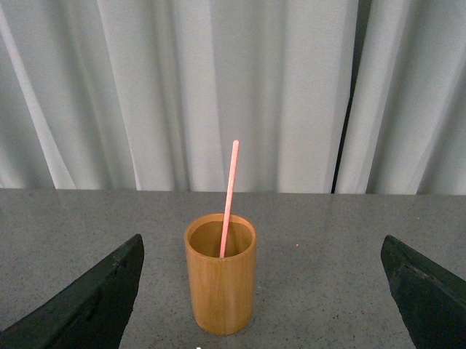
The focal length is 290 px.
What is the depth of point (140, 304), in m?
0.399
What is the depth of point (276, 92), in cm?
56.2
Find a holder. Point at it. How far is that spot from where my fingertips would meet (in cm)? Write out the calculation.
Where the fingertips would meet: at (256, 243), depth ≈ 10.0 cm
Holder: at (220, 291), depth ≈ 31.5 cm
Ahead = object depth - fingertip depth = 31.5 - 10.0 = 21.5 cm
Right of the fingertips ≈ -2.2 cm
Down from the fingertips ≈ 10.2 cm
Distance = √(ahead² + right² + down²) = √(21.5² + (-2.2)² + 10.2²) = 23.9 cm
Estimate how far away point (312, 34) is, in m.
0.476
